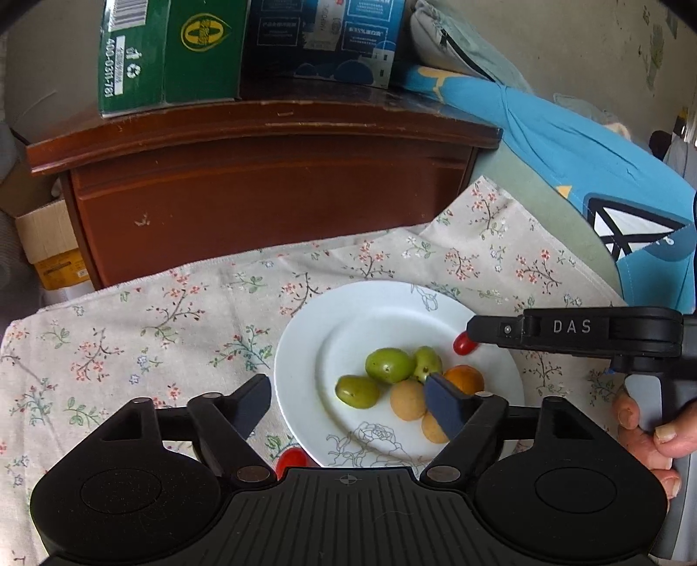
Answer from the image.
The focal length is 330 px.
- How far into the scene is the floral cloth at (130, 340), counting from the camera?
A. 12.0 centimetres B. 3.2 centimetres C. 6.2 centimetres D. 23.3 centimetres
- D. 23.3 centimetres
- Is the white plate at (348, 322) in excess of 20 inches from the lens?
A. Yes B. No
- B. No
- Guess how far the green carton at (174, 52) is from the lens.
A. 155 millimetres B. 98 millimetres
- A. 155 millimetres
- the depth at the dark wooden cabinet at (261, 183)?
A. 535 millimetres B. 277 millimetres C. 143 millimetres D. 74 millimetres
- B. 277 millimetres
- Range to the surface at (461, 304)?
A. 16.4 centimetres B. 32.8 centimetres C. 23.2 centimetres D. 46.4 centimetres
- B. 32.8 centimetres
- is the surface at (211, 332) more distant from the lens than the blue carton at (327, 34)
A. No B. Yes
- A. No
